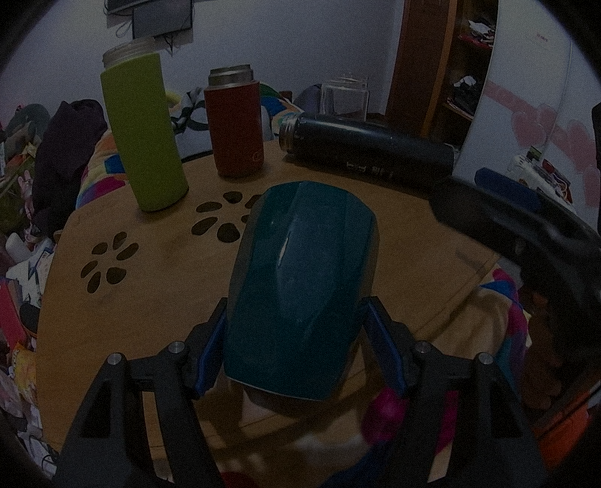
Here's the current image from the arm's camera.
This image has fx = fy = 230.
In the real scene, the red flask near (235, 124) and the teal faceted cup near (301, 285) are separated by 198mm, point to point.
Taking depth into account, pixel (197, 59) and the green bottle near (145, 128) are 1580mm apart.
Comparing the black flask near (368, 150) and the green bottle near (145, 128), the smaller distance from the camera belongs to the green bottle.
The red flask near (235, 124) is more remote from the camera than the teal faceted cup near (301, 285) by 126mm.
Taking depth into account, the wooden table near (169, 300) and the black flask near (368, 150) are 237mm apart.
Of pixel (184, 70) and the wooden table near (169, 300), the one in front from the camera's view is the wooden table near (169, 300).
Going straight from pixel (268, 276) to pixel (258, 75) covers 1852mm.
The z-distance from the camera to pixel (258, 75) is 1390mm.
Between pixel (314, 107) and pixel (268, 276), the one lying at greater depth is pixel (314, 107).
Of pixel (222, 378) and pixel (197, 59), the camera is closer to pixel (222, 378).
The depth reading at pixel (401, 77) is 1725mm.
